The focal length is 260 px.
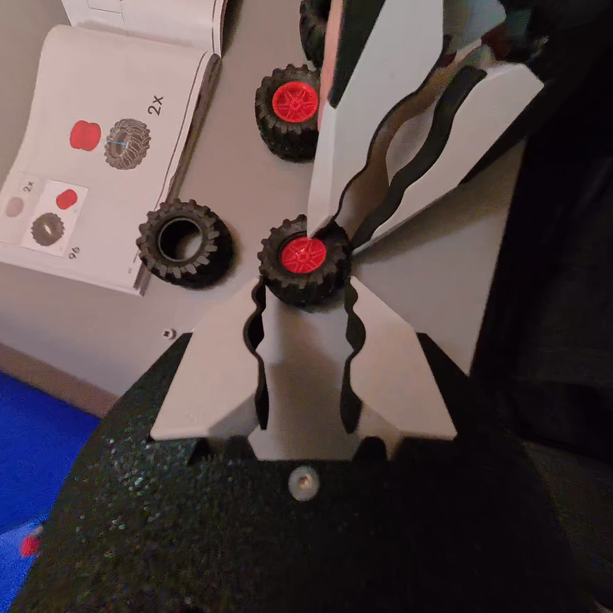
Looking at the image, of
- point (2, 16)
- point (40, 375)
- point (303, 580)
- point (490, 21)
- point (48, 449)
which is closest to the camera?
point (303, 580)

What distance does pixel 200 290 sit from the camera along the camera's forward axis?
18.1 centimetres

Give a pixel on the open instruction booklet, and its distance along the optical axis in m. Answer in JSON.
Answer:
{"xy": [99, 149], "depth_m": 0.192}

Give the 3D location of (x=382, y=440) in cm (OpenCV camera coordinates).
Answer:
(1.8, 3.1, 6.0)

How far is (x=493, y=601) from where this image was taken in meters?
0.037

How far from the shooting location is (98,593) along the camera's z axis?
38 mm

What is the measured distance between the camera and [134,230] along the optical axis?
18.3cm

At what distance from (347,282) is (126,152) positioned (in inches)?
7.68

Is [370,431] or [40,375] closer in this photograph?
[370,431]

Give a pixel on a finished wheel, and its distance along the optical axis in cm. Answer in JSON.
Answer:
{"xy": [288, 109], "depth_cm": 17.6}

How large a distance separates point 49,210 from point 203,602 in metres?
0.256

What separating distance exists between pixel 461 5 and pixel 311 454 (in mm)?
224

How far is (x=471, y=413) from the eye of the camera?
0.221ft

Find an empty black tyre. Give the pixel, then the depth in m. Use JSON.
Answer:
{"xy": [184, 242], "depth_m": 0.185}

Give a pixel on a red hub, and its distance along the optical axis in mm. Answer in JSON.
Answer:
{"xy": [303, 255], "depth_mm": 150}

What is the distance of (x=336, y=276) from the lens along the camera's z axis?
14.3cm

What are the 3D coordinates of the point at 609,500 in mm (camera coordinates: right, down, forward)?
(198, 127, 169)

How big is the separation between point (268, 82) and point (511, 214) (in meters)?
0.199

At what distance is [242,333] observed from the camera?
0.093 metres

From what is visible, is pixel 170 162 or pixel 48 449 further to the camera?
pixel 170 162

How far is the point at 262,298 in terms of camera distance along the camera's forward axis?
0.419 ft

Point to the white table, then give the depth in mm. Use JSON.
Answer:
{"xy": [232, 185], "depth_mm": 191}
